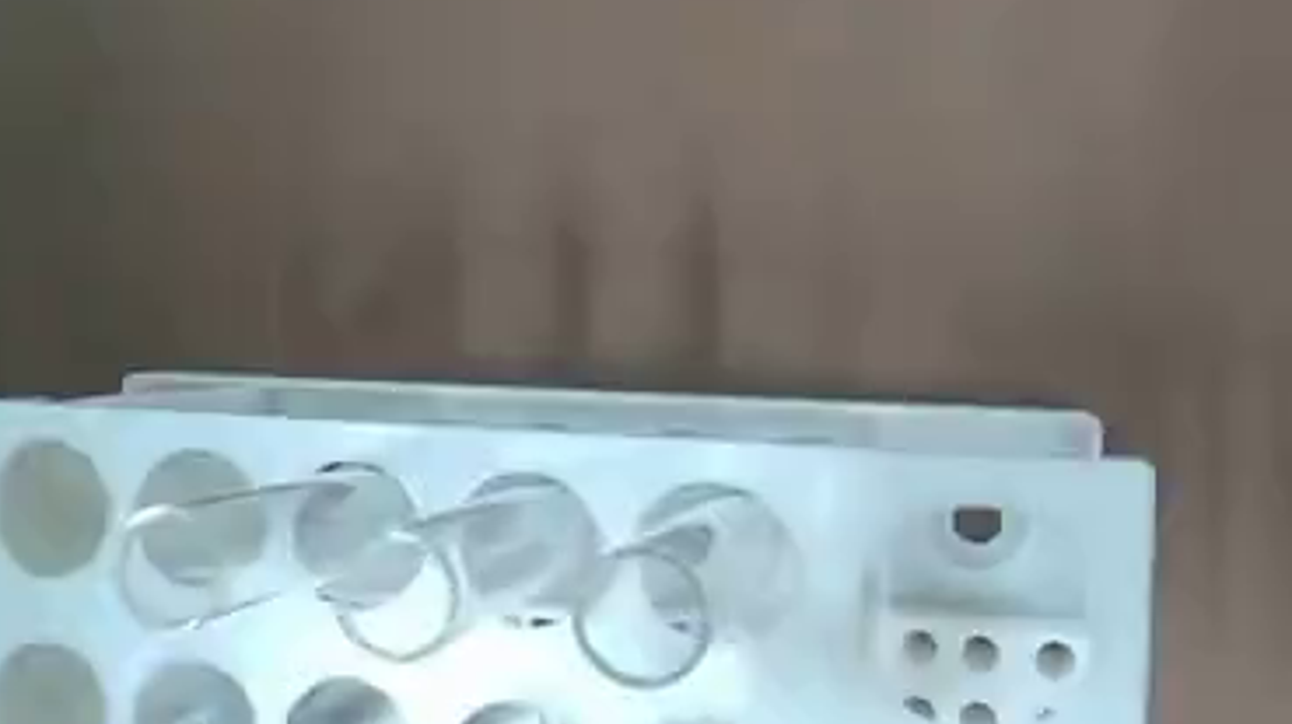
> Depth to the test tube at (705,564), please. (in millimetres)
194 millimetres
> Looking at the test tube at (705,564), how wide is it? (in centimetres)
1.8 centimetres
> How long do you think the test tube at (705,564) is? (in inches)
1.3 inches
